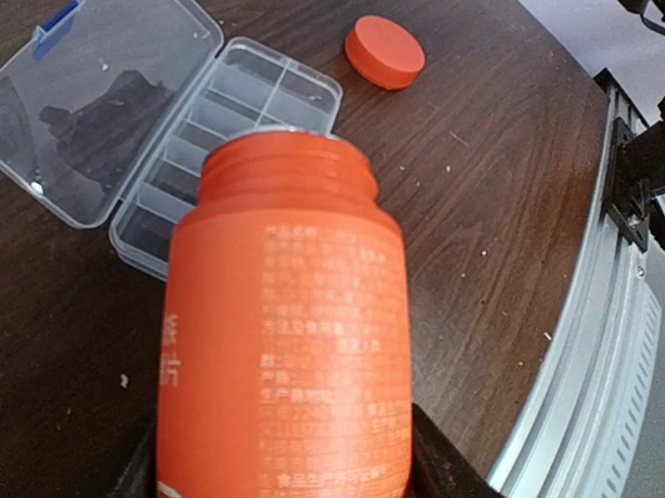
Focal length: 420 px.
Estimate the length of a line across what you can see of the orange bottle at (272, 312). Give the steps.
True size: about 4.6 cm
Edges: (164, 312), (408, 312)
Size in pixels = 408 - 164 = 244 px
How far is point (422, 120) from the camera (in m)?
0.251
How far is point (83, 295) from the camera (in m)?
0.145
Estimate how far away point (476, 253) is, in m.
0.217
